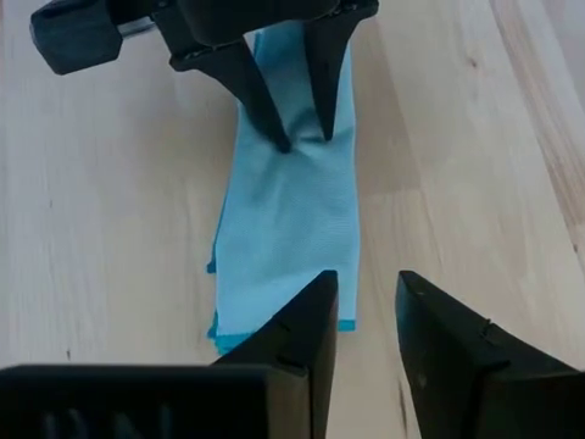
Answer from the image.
Quick one: depth of the spot at pixel 96,406, in cm?
The distance from the camera to the spot at pixel 96,406 is 3.9 centimetres.
What distance is the spot at pixel 24,327 from the camera at, in cm?
Measured from the camera, the spot at pixel 24,327 is 21.0 centimetres away.
Which of the spot at pixel 383,315 and the spot at pixel 87,38 is at the front, depth-wise?
Of the two, the spot at pixel 383,315 and the spot at pixel 87,38, the one nearest the camera is the spot at pixel 87,38.
Give me the depth of the spot at pixel 577,157. Use cm.
The distance from the camera to the spot at pixel 577,157 is 25.7 centimetres.
How much distance separates the camera from the spot at pixel 150,217, in cm?
Relative to the camera, the spot at pixel 150,217 sits at a depth of 22.8 centimetres.
